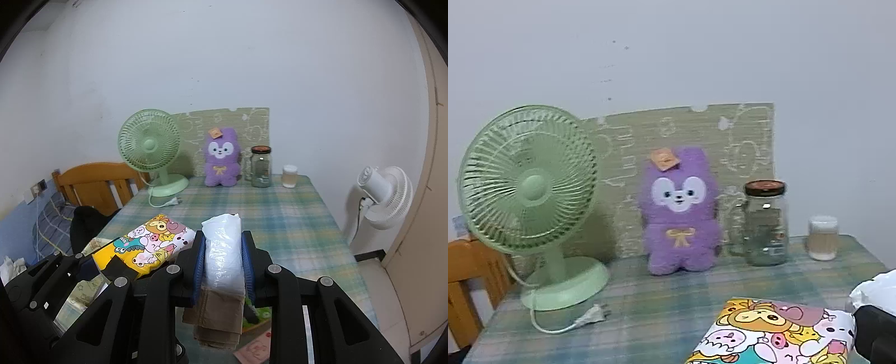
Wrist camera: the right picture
Q1. Determine whether pixel x=770, y=238 is positioned farther from the camera than pixel x=596, y=338. (yes/no)
A1. Yes

Q2. In this picture, how far from the camera is pixel x=850, y=101?
A2. About 0.678 meters

Q3. Which is nearest the camera out of pixel x=454, y=185 and pixel x=525, y=187?
A3. Pixel x=525, y=187

Q4. What depth would a depth sensor at the camera report for pixel x=668, y=183?
A4. About 0.643 meters

Q5. Work out how far pixel x=528, y=82 is from the camera's viewpoint.
A5. About 0.664 meters

